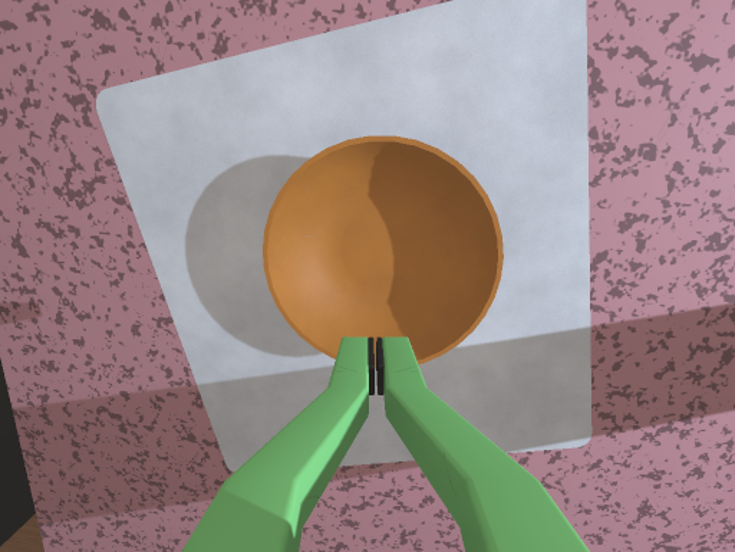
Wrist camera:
**How far apart, point to point, are the bowl at <384, 246> and pixel <338, 289>?**
Approximately 4.5 cm.

**Say the depth of the bowl at <384, 246>.**
Approximately 24.7 cm.

**How much greater is the camera distance to pixel <98, 459> than to pixel <665, 59>?**
Approximately 13.2 cm.

